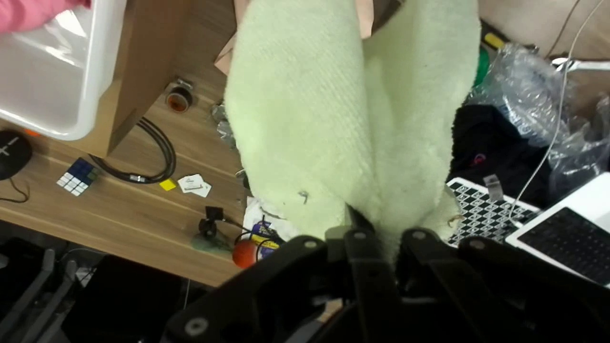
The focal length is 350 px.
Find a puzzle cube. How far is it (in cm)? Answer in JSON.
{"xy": [81, 174], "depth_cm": 84.1}
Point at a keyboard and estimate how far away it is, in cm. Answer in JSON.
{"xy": [566, 237], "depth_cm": 70.4}
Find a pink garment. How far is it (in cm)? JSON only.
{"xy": [30, 15], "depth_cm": 36.6}
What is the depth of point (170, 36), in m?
0.557
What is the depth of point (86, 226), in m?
1.028
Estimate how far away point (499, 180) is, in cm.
58.3
